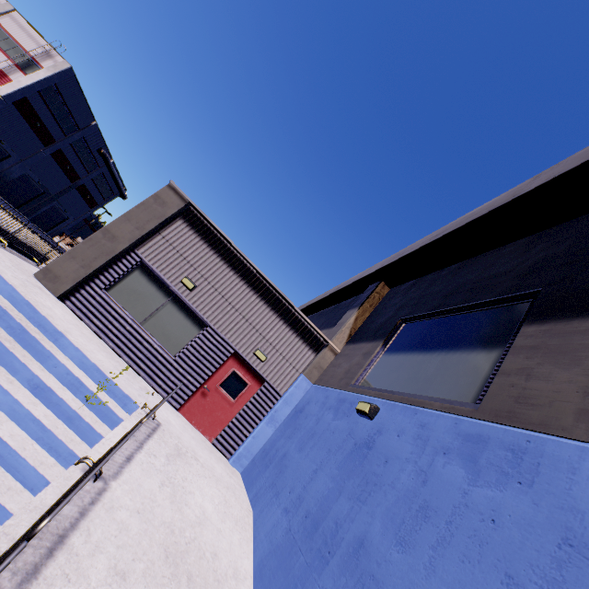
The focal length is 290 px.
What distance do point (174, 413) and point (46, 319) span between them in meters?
4.11

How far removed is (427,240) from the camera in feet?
30.5

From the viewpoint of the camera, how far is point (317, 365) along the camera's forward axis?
1044 cm

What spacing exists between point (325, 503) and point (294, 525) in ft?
2.55

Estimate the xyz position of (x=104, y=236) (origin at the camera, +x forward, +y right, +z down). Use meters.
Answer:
(9.29, -5.99, -1.84)

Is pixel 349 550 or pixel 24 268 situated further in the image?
pixel 24 268

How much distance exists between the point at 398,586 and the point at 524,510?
1600mm

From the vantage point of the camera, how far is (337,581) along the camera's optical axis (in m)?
3.84

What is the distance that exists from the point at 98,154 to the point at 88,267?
45.3m

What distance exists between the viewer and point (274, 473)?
7.37 meters

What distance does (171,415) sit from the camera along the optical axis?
319 inches

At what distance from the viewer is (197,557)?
448 centimetres

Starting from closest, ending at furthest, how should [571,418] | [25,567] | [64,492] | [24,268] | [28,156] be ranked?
[25,567]
[571,418]
[64,492]
[24,268]
[28,156]

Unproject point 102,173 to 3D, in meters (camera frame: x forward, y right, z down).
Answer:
(47.06, -30.66, -19.34)

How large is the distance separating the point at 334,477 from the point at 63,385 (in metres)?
5.50

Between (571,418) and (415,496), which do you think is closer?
(571,418)

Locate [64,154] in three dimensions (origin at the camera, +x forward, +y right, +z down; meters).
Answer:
(39.28, -30.63, -18.72)

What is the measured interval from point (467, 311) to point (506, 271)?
120 cm

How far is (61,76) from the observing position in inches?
1242

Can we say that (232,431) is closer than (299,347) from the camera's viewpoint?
Yes

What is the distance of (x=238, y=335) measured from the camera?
10.1 m

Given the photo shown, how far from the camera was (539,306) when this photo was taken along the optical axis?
488 cm

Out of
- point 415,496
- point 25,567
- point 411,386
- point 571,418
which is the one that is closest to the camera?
point 25,567
